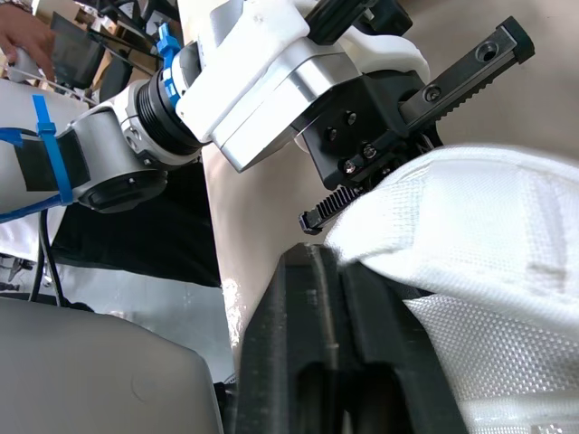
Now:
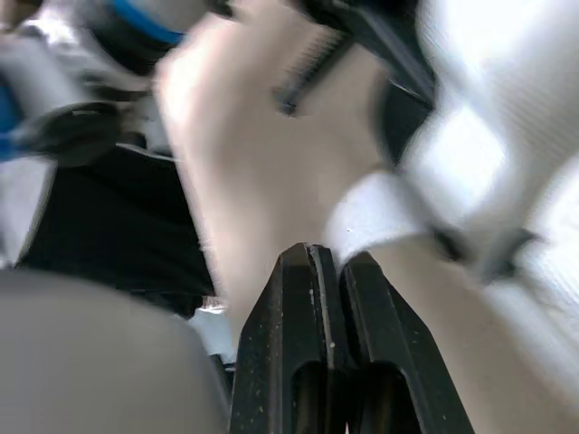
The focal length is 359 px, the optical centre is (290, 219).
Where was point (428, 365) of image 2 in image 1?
on the gripper
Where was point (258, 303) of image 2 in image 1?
on the gripper
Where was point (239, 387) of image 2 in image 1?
on the gripper
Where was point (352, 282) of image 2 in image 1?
on the gripper
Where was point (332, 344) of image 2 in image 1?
on the gripper
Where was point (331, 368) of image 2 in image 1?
on the gripper
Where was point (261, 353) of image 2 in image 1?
on the gripper
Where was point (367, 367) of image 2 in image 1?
on the gripper
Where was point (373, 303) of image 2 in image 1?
on the gripper
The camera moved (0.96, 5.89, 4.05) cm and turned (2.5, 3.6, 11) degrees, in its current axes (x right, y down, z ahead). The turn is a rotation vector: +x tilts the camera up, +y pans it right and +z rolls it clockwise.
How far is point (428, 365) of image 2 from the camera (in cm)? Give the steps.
Same point in image 1: it moves with the camera, so can't triangulate
Depth by eye ~ 6.2 cm
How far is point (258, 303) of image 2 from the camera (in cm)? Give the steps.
Same point in image 1: it moves with the camera, so can't triangulate
Depth by eye ~ 6.7 cm
